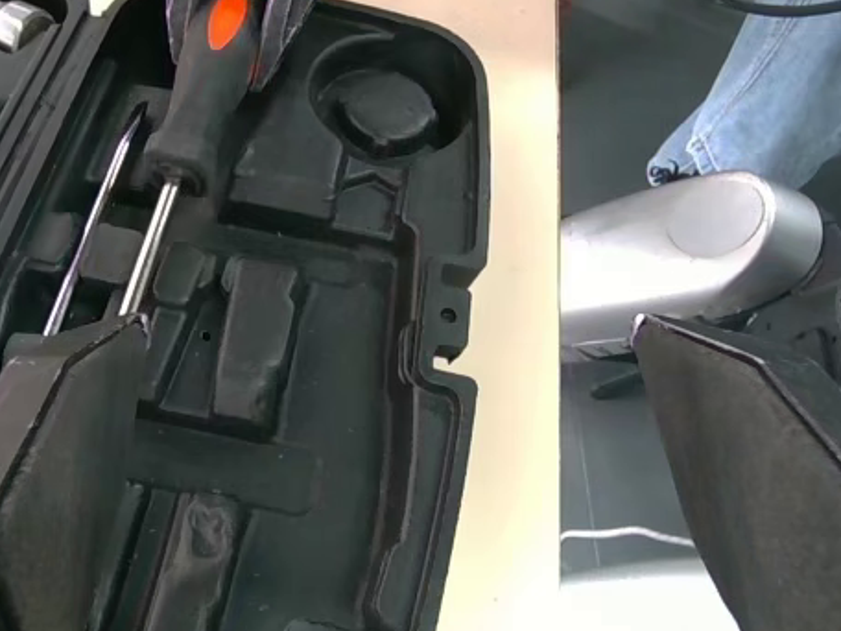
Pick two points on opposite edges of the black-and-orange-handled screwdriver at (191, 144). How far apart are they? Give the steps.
Real span ≈ 2.0 cm
Edge pixels: (154, 133), (217, 152)
Apparent span = √((217 − 154)² + (152 − 133)²) = 66 px
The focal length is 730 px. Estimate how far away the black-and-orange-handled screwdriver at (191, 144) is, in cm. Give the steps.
Distance from the camera = focal length × real span / apparent span = 730 × 2.0 / 66 = 22.1 cm
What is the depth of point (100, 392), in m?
0.085
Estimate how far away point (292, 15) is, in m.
0.242
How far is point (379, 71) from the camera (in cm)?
27.0
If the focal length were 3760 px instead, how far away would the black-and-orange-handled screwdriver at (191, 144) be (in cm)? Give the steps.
Distance from the camera = focal length × real span / apparent span = 3760 × 2.0 / 66 = 113.9 cm
